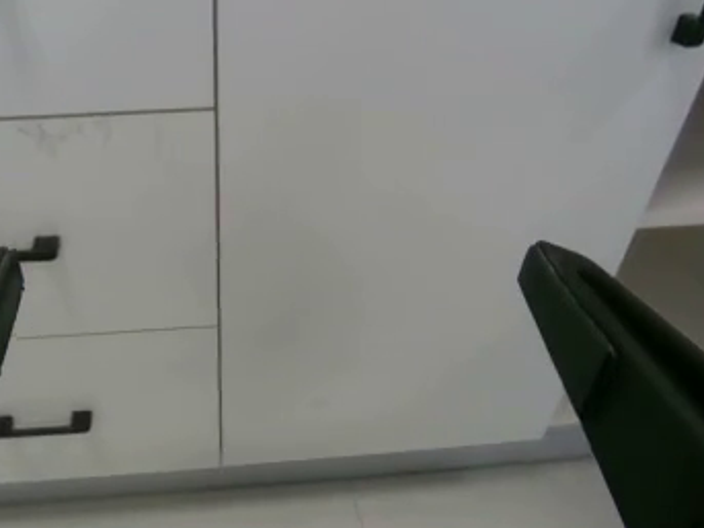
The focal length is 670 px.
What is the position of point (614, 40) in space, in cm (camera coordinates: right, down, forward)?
(19.5, -16.9, 57.2)

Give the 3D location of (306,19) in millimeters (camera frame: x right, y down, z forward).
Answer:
(-35, -174, 498)

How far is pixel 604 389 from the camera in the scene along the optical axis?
113 millimetres

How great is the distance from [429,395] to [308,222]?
0.272 metres

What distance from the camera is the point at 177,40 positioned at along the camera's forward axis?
48.1cm

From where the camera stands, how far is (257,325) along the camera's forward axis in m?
0.647

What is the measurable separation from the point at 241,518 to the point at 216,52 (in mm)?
570

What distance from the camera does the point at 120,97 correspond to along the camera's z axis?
1.618ft

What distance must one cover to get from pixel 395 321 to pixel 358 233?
116mm

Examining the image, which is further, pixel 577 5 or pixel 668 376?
pixel 577 5

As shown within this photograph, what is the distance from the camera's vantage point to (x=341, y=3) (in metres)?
0.498

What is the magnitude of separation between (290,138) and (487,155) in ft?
0.556

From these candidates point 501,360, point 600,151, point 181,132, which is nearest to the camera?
point 181,132

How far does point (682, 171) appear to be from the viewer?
2.594ft

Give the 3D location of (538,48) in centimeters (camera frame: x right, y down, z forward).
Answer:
(13.7, -16.2, 55.9)

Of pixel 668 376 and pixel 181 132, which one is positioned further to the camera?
pixel 181 132

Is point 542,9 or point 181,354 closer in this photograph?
point 542,9

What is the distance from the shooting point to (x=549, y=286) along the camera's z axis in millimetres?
128

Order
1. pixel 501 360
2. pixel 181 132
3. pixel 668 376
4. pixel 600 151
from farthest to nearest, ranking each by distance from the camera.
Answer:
pixel 501 360 → pixel 600 151 → pixel 181 132 → pixel 668 376

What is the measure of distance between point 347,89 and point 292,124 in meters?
0.049

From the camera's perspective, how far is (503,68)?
56.0 cm

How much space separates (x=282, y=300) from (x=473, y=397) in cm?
26.7

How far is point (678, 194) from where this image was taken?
2.448ft
